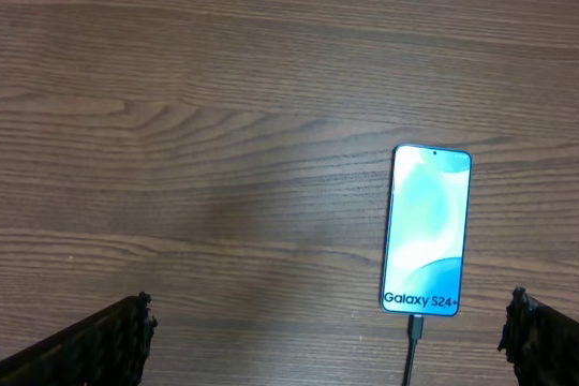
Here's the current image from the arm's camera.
Is the separation between the charger at (412,335) and the tool tip below 0.1 metres?
=> no
